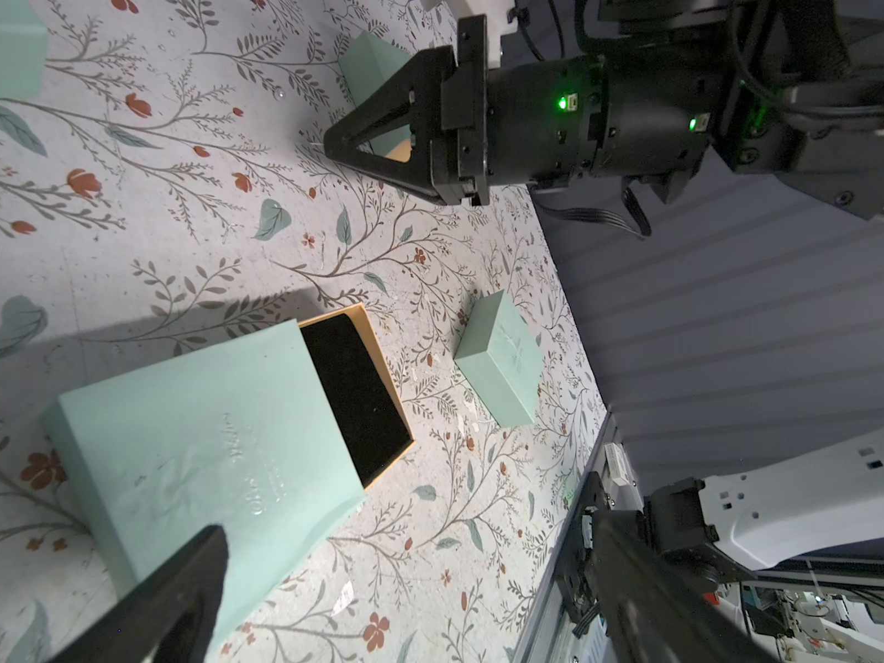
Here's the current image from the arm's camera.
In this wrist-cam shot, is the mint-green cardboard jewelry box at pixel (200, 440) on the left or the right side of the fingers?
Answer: left
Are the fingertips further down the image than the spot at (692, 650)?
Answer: no
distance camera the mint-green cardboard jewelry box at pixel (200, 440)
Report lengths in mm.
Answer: 136
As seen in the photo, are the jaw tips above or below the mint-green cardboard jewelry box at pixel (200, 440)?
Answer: below
